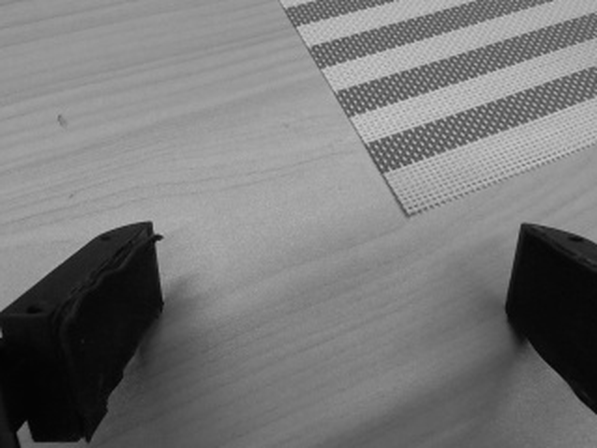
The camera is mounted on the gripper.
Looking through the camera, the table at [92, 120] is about 12.5 centimetres away.
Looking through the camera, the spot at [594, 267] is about 6.1 centimetres away.
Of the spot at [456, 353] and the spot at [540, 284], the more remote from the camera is the spot at [456, 353].
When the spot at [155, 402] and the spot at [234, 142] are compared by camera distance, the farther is the spot at [234, 142].
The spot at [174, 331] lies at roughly 9.7 centimetres from the camera.
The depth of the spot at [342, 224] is 10.9 centimetres.
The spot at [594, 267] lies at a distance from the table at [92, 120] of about 13.3 centimetres.
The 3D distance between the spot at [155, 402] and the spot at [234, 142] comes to 7.3 centimetres.
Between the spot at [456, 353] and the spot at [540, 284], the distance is 3.1 centimetres.
